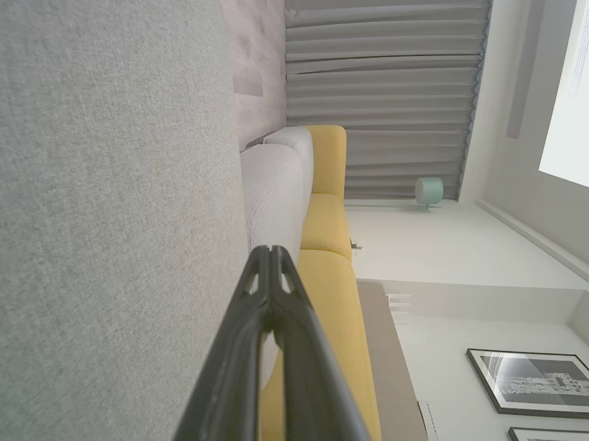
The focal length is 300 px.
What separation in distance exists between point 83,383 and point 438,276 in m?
2.275

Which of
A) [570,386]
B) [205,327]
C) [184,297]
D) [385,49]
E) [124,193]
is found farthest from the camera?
[385,49]

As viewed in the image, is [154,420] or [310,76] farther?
[310,76]

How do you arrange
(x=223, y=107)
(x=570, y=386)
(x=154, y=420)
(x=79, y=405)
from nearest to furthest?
(x=79, y=405) → (x=154, y=420) → (x=223, y=107) → (x=570, y=386)

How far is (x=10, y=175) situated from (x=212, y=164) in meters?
0.200

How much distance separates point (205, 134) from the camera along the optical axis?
276 mm

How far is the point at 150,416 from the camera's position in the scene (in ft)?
0.592

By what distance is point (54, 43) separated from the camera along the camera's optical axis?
0.389 feet

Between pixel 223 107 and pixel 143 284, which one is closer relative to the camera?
pixel 143 284

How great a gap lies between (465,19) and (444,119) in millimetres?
963

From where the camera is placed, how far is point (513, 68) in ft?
10.560

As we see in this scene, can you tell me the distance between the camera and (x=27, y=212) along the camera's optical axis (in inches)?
4.17

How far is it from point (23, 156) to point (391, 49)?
12.492 feet

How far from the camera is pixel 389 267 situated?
2.220 m

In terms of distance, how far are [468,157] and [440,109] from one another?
2.107 feet

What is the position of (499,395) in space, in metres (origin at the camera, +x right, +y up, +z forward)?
(1.032, -0.881, 1.509)

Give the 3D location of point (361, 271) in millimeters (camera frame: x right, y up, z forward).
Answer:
(473, -365, 2183)

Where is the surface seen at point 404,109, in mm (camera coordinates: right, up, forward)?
(1218, 1233, 3481)

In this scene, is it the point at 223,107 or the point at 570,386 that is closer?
the point at 223,107

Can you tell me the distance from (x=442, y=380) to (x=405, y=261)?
899 mm

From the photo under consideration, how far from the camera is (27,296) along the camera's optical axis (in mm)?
105

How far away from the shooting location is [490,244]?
261.9 centimetres

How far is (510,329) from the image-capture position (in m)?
2.010
